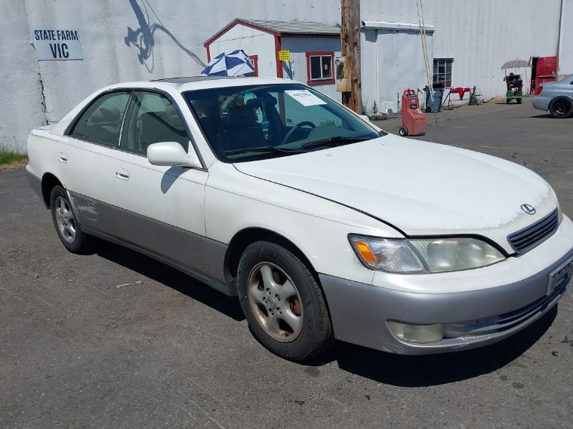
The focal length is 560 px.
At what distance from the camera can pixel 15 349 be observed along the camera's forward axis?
3548 mm

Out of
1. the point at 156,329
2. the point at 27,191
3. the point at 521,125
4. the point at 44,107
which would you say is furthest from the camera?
the point at 521,125

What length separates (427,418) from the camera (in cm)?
270

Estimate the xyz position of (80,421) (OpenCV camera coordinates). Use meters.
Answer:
(-1.04, 1.04, 2.77)

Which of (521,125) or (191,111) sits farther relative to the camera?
(521,125)

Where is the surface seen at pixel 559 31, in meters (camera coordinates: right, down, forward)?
(13.68, -9.21, 28.42)

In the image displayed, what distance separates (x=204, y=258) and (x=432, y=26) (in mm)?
19622

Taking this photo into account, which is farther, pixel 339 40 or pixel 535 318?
pixel 339 40

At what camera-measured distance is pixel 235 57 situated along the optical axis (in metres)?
13.3

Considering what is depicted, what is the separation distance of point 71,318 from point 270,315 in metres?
1.61

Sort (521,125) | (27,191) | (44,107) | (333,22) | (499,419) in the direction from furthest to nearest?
(333,22), (521,125), (44,107), (27,191), (499,419)

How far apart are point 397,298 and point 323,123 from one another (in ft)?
6.45

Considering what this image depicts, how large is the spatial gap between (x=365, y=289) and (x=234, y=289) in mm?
1120

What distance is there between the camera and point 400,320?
264 cm

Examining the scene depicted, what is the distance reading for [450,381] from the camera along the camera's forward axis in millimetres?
3014

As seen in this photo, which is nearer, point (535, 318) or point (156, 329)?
point (535, 318)

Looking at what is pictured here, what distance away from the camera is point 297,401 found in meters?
2.87

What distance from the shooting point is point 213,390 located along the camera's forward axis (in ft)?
9.82

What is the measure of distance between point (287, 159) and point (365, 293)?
1.18 metres

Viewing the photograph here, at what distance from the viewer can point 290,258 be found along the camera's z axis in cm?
298

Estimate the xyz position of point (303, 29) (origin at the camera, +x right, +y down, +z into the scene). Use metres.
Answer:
(0.46, -4.96, 15.05)

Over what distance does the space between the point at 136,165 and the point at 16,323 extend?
1402 millimetres

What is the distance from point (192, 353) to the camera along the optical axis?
341cm
